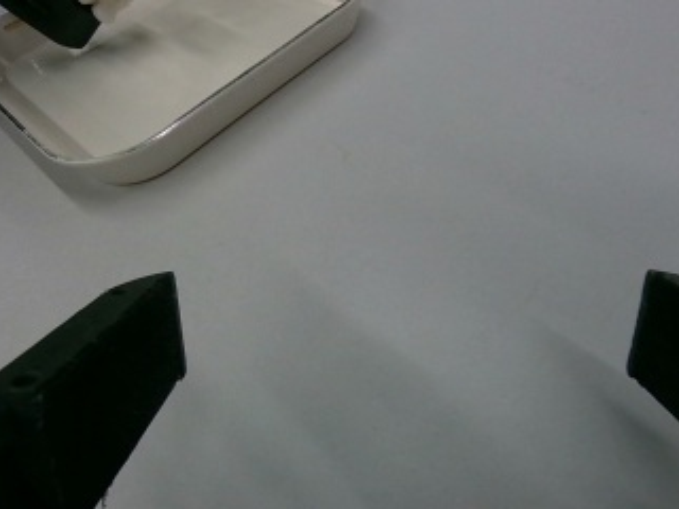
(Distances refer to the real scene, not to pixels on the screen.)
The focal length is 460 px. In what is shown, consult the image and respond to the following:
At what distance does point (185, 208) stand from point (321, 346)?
0.072m

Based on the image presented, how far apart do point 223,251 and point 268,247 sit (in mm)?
14

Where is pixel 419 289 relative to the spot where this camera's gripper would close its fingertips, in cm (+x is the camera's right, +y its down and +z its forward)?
(0.8, 0.1, 1.5)

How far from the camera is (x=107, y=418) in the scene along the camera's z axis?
68 millimetres

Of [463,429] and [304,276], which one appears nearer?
[463,429]

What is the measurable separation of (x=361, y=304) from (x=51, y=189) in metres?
0.129

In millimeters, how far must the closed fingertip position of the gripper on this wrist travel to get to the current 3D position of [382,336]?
16

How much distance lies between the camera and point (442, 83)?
0.569ft

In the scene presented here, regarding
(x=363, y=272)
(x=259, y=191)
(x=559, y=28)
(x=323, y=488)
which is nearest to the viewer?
(x=323, y=488)

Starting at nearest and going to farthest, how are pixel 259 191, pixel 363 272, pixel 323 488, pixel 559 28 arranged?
1. pixel 323 488
2. pixel 363 272
3. pixel 259 191
4. pixel 559 28

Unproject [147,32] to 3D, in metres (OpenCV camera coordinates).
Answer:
(-0.093, -0.108, 0.228)

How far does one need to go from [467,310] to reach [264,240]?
65 millimetres

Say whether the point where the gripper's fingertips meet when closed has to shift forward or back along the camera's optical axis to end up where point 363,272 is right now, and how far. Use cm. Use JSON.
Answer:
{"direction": "forward", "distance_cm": 2.1}

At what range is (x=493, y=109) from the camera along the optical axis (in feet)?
0.529

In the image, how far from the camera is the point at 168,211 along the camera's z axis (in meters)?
0.160

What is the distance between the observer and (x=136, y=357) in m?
0.076

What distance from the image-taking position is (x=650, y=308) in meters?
0.080

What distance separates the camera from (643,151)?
0.458ft

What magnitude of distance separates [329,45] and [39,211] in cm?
12.8

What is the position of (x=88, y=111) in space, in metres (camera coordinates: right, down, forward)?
(-0.105, -0.060, 0.198)

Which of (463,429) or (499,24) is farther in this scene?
(499,24)

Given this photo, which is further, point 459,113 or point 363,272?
point 459,113

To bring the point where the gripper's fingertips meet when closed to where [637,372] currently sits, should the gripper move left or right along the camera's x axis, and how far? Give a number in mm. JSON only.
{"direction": "right", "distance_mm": 46}

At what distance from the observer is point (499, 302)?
0.394 feet

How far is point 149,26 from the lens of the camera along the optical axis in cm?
23.1

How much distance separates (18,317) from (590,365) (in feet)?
0.535

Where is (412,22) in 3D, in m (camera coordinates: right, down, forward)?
(0.032, -0.102, 0.199)
